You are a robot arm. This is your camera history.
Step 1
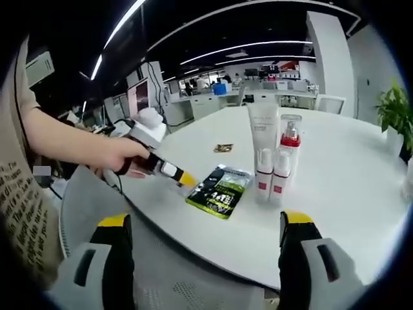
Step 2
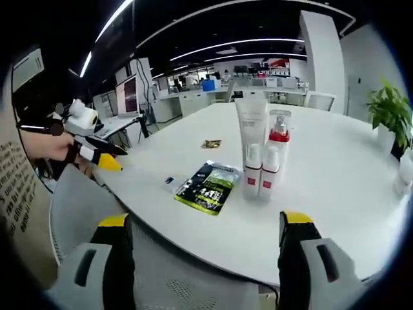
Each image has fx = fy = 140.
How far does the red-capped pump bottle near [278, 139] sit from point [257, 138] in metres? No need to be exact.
Approx. 0.04 m.
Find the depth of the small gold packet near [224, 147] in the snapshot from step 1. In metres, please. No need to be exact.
Approx. 0.51 m.
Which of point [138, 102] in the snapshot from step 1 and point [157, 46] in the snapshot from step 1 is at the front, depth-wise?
Point [138, 102] in the snapshot from step 1.
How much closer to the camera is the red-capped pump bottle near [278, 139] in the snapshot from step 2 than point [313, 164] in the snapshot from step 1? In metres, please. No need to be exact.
0.10 m.
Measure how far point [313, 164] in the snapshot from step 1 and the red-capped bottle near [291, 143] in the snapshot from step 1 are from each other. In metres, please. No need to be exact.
Approx. 0.21 m.
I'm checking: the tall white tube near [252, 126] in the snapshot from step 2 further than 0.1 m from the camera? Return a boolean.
True
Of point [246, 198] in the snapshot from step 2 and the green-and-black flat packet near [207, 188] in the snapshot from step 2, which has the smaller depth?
Point [246, 198] in the snapshot from step 2.
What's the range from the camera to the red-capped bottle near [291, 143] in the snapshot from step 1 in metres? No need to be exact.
Approx. 0.20 m.
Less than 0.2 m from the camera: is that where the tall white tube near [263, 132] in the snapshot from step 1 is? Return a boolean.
False
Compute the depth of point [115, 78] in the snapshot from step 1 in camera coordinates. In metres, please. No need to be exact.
Approx. 0.61 m.
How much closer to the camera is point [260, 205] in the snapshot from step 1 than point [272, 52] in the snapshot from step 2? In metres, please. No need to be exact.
3.39 m.
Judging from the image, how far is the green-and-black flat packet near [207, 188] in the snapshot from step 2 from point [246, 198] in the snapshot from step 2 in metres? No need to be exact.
Approx. 0.09 m.
